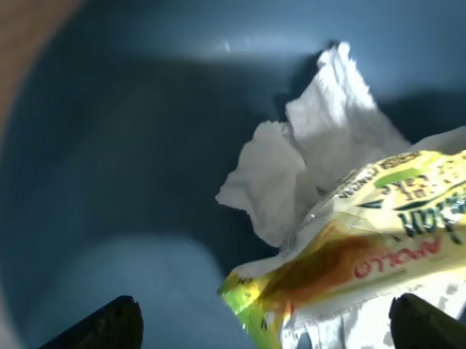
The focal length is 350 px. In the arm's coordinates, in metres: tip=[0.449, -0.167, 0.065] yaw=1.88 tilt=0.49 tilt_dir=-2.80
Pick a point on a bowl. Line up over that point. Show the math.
Bowl: pixel (160, 78)
Spot straight below the gripper: (262, 286)
Offset right in the picture ≈ -0.045 m
Offset up in the picture ≈ 0.084 m
Picture right, in the arm's axes = (cos(yaw), sin(yaw)) = (cos(1.88), sin(1.88)) = (-0.304, 0.953)
Picture up, in the arm's axes = (-sin(yaw), cos(yaw)) = (-0.953, -0.304)
Move = offset right × picture right + offset up × picture up = -0.045 × (-0.304, 0.953) + 0.084 × (-0.953, -0.304) = (-0.066, -0.068) m
New position = tip + move = (0.449, -0.167) + (-0.066, -0.068) = (0.383, -0.235) m
Distance to move = √((-0.066)² + (-0.068)²) = 0.095 m
Lined up to begin with (within 0.02 m)? 0.095 ≥ 0.02, so no
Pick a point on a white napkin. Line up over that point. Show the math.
White napkin: pixel (337, 136)
Spot straight below the gripper: (262, 286)
Offset right in the picture ≈ 0.031 m
Offset up in the picture ≈ 0.058 m
Picture right, in the arm's axes = (cos(yaw), sin(yaw)) = (cos(1.88), sin(1.88)) = (-0.304, 0.953)
Picture up, in the arm's axes = (-sin(yaw), cos(yaw)) = (-0.953, -0.304)
Move = offset right × picture right + offset up × picture up = 0.031 × (-0.304, 0.953) + 0.058 × (-0.953, -0.304) = (-0.065, 0.012) m
New position = tip + move = (0.449, -0.167) + (-0.065, 0.012) = (0.384, -0.155) m
Distance to move = √((-0.065)² + 0.012²) = 0.066 m
Lined up to begin with (within 0.02 m)? 0.066 ≥ 0.02, so no
